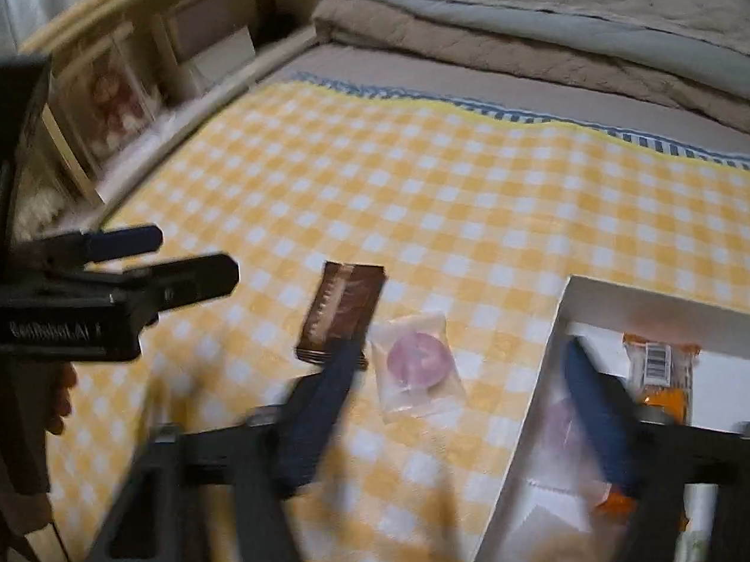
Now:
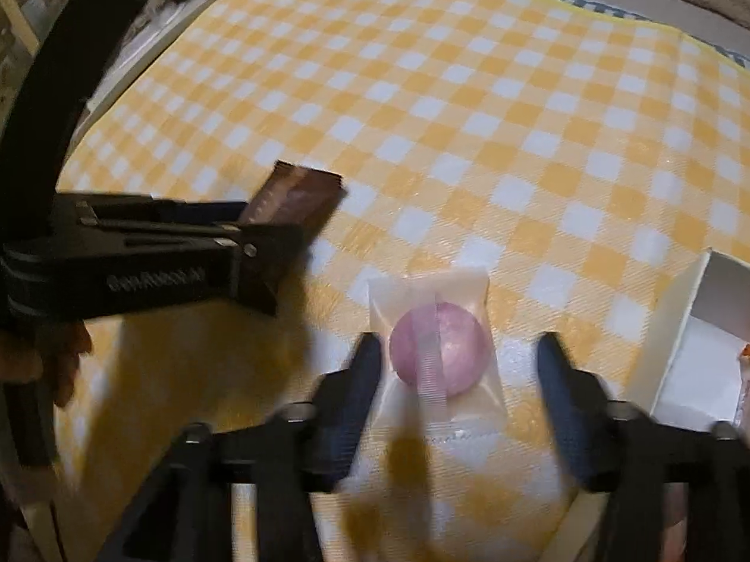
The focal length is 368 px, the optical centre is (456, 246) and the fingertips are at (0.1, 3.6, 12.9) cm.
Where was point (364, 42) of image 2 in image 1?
[342, 162]
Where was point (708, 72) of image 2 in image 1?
[596, 154]
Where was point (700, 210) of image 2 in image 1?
[585, 256]
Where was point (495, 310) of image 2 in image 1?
[451, 335]
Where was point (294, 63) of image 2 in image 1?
[291, 179]
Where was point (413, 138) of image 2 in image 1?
[386, 235]
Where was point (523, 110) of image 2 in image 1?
[459, 210]
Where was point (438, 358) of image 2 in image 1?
[419, 366]
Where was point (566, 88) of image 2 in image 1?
[488, 189]
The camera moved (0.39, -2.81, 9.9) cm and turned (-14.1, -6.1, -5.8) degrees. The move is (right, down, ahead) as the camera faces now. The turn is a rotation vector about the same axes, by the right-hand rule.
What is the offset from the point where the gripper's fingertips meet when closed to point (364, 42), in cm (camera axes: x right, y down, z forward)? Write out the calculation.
In image 1: (342, 162)
Lens distortion: too large to triangulate
Estimated depth ≈ 25.4 cm
Right of the camera ≈ -7.4 cm
Down from the camera ≈ -16.2 cm
From the fingertips = (right, down, depth) - fingertips = (-7.4, -16.2, 25.4) - (0.1, 3.6, 12.9) = (-7.5, -19.8, 12.5) cm
Between the fingers? no
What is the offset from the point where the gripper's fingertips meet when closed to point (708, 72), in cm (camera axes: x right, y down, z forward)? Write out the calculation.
In image 1: (596, 154)
Lens distortion: too large to triangulate
Estimated depth ≈ 20.4 cm
Right of the camera ≈ 18.8 cm
Down from the camera ≈ -13.0 cm
From the fingertips = (right, down, depth) - fingertips = (18.8, -13.0, 20.4) - (0.1, 3.6, 12.9) = (18.7, -16.6, 7.5) cm
Between the fingers? no
